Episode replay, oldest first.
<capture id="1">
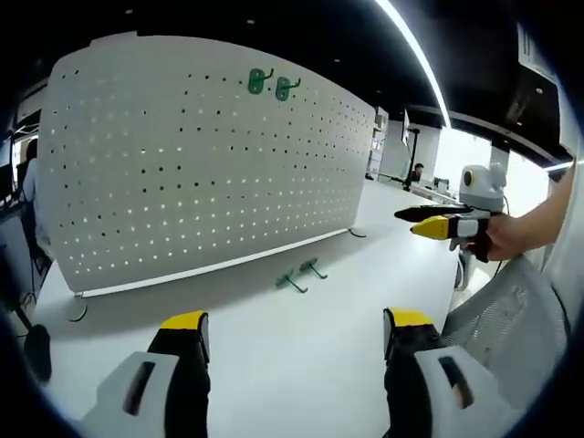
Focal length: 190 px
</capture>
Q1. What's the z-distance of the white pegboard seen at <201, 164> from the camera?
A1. About 9.4 in

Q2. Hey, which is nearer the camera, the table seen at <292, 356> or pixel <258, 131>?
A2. The table seen at <292, 356>

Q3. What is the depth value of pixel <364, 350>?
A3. About 7.9 in

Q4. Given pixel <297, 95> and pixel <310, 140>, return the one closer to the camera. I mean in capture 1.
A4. Pixel <297, 95>

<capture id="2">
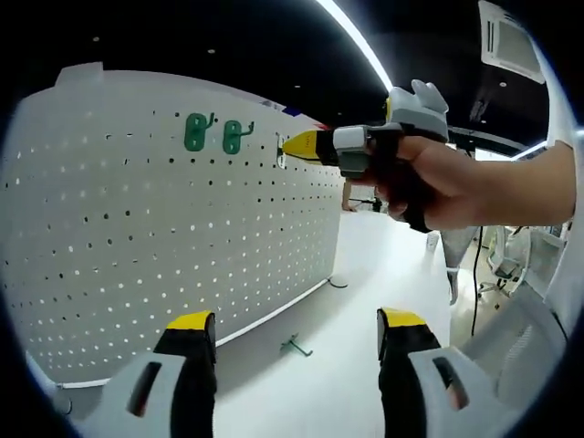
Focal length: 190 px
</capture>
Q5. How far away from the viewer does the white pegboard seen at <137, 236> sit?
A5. About 6.0 in

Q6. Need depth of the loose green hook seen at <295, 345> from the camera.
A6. About 10.9 in

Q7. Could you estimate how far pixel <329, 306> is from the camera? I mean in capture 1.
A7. About 11.0 in

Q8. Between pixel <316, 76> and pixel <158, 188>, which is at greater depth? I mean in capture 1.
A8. Pixel <316, 76>

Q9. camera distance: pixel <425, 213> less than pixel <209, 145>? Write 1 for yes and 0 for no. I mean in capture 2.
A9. 1

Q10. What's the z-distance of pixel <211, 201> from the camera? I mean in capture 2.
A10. About 8.6 in

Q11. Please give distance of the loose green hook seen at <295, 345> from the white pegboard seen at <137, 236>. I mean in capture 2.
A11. About 11.1 in

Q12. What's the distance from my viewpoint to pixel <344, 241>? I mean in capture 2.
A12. About 34.3 in

